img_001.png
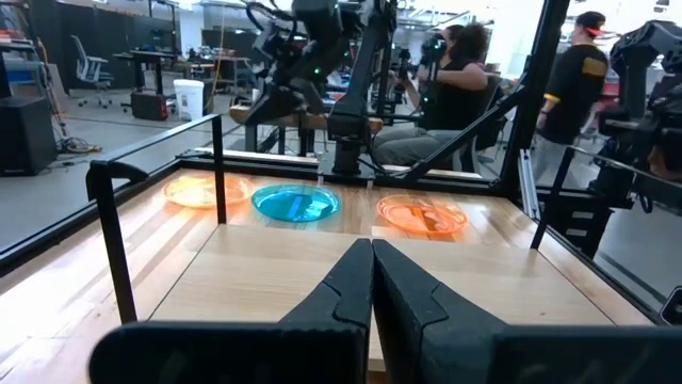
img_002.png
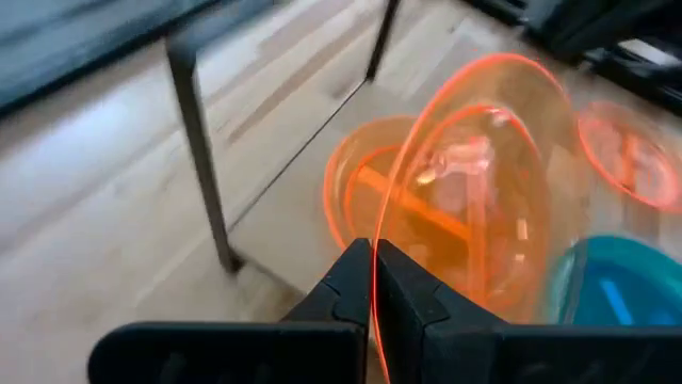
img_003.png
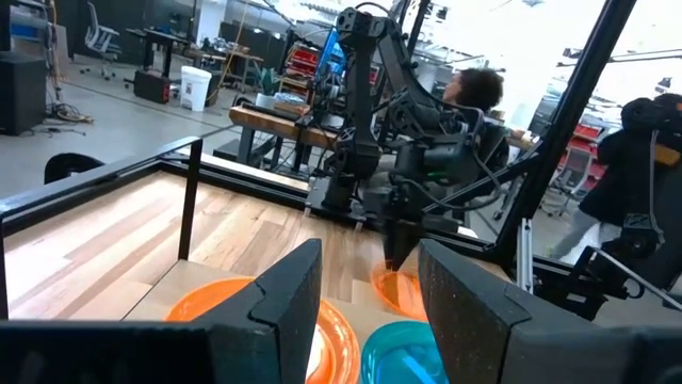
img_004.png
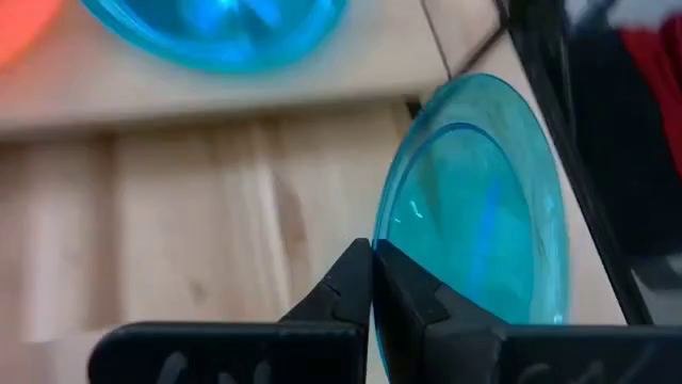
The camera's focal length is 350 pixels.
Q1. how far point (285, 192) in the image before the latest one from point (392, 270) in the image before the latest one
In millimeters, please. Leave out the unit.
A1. 308

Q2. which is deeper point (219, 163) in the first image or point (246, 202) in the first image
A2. point (246, 202) in the first image

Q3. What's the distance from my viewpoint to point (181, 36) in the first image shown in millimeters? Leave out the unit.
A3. 4344

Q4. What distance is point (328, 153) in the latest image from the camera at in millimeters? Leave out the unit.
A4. 238

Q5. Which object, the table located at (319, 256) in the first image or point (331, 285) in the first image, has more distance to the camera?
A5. table located at (319, 256) in the first image

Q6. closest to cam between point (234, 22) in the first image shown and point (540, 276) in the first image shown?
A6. point (540, 276) in the first image shown

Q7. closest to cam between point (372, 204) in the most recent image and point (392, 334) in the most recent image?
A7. point (392, 334) in the most recent image

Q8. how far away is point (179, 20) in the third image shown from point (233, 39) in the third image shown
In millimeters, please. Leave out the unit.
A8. 721

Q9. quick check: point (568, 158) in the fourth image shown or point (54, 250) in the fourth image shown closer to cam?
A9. point (54, 250) in the fourth image shown

